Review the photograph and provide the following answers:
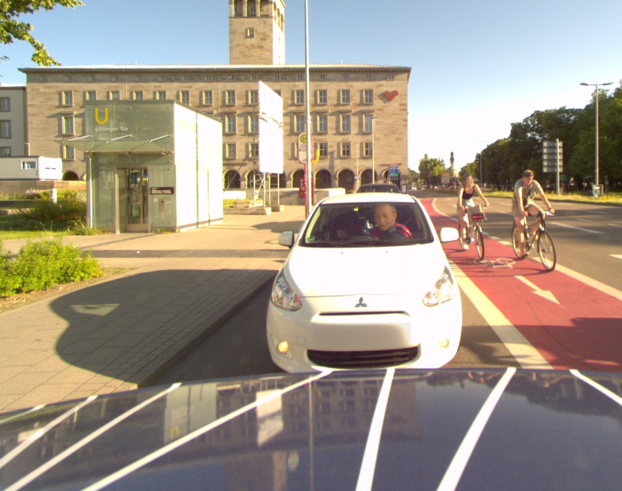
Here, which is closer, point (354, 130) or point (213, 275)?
point (213, 275)

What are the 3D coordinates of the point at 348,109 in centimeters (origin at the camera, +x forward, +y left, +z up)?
(5311, -584, 2095)

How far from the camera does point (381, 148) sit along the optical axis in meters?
53.1

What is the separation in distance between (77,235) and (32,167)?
52234 millimetres

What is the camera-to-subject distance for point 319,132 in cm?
5491

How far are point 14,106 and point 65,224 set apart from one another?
67.9 metres

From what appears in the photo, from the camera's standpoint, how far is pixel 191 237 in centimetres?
1262

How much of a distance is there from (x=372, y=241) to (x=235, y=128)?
63.6 meters

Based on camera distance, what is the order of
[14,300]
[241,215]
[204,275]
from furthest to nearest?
[241,215]
[204,275]
[14,300]

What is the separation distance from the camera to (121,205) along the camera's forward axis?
13199 millimetres

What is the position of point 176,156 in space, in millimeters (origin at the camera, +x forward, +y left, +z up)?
(12413, 4133, 2919)

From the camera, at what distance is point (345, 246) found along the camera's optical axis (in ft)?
15.6

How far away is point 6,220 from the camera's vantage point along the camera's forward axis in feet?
57.6

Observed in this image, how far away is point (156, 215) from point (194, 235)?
1.26 m

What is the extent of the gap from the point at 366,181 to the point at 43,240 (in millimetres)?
49610

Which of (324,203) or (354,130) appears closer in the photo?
(324,203)

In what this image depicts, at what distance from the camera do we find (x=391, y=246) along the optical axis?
4453 mm

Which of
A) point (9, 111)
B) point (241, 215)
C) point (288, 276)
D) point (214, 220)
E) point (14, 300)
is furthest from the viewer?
point (9, 111)

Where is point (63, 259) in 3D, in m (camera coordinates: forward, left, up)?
(6.90, 3.81, -0.14)

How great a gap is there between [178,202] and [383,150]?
45.4 metres

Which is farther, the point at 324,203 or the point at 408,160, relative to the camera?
the point at 408,160

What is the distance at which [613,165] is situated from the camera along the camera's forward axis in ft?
164

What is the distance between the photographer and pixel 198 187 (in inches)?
542
